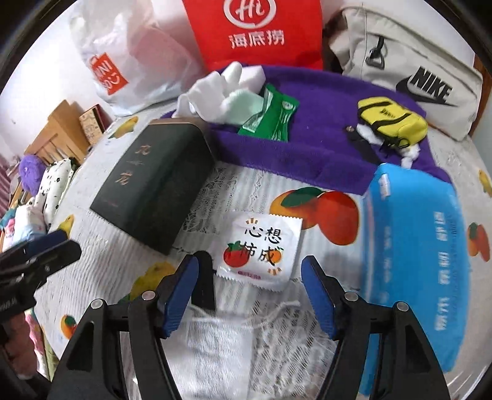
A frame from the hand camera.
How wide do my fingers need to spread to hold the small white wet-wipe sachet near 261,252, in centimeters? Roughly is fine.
7 cm.
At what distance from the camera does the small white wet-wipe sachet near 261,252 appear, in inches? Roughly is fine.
6 in.
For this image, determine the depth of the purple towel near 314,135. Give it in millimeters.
201 mm.
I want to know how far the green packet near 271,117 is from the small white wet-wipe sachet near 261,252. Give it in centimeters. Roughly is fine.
15 cm.
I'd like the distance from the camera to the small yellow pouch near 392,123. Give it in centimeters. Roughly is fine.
15 cm.
